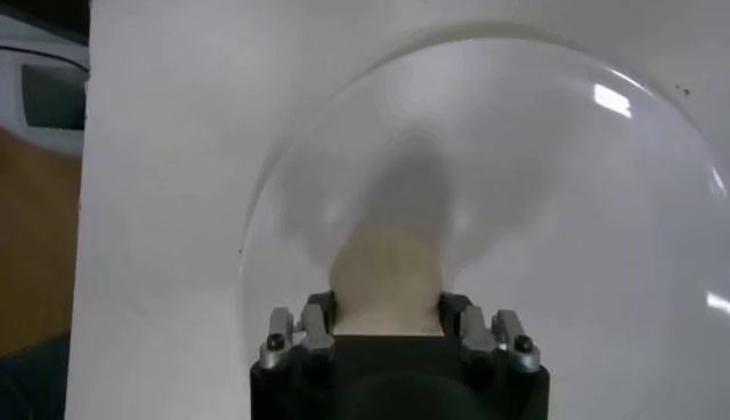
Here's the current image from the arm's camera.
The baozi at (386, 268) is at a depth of 23 centimetres.
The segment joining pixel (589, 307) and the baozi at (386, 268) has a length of 14 centimetres.
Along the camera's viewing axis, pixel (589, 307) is 25 centimetres out.
